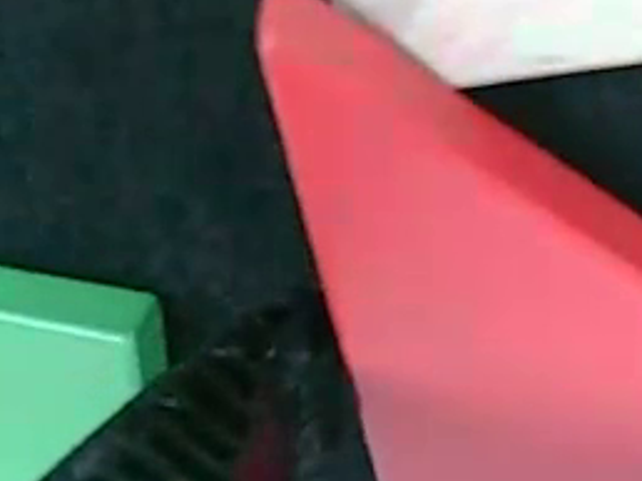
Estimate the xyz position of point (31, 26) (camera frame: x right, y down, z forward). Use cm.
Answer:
(-2.9, -2.2, 11.7)

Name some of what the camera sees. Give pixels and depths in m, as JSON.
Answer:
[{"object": "triangle", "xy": [508, 337], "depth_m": 0.108}]

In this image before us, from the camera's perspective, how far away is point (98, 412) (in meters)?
0.135

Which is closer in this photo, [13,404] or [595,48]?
[595,48]

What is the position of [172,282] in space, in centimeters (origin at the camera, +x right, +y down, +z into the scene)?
(-1.7, 0.5, 13.2)

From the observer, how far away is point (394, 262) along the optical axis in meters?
0.106

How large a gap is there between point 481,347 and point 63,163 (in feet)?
0.166

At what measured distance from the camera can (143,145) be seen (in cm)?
12.2

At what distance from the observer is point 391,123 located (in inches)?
3.85

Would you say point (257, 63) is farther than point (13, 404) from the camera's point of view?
No

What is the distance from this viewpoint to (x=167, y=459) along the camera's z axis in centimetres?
10.0

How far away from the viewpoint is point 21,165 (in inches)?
5.05

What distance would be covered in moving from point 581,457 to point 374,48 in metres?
0.047

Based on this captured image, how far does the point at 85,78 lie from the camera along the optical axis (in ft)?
0.390

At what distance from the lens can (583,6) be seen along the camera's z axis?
0.093m

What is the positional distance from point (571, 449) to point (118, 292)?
2.12 inches
